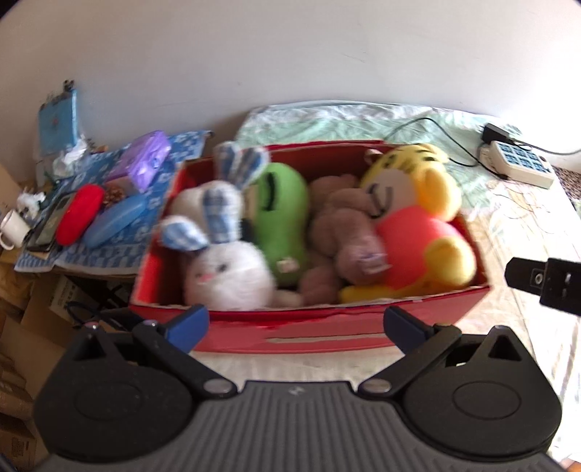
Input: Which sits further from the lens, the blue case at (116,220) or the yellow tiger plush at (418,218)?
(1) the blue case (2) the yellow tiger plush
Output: (1)
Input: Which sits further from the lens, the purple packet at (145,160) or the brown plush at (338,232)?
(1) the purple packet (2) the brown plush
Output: (1)
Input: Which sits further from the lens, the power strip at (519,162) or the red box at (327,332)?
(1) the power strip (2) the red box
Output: (1)
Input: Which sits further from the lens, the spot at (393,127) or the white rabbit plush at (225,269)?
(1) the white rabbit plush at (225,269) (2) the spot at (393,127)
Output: (2)
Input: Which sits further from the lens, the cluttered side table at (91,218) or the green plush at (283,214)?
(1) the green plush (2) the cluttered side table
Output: (2)
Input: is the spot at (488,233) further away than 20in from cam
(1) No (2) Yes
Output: (1)
